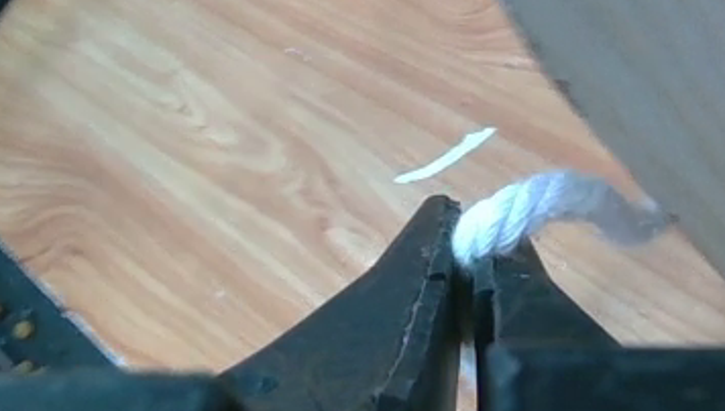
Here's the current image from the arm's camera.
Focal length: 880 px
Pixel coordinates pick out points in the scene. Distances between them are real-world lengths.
<question>how far between pixel x=579, y=41 and pixel x=190, y=114
Roughly is fine.</question>
<answer>257 mm</answer>
<question>how far between pixel x=406, y=359 and pixel x=357, y=361
Roughly is fine.</question>
<answer>5 mm</answer>
<question>how far between pixel x=679, y=151 and pixel x=520, y=381
Roughly is fine.</question>
<answer>86 mm</answer>
<question>Of pixel x=579, y=41 and pixel x=679, y=151, which has the smaller depth?</question>
<answer>Pixel x=579, y=41</answer>
<question>what depth is pixel x=406, y=359 at
Roughly is fine.</question>
<answer>85 mm</answer>
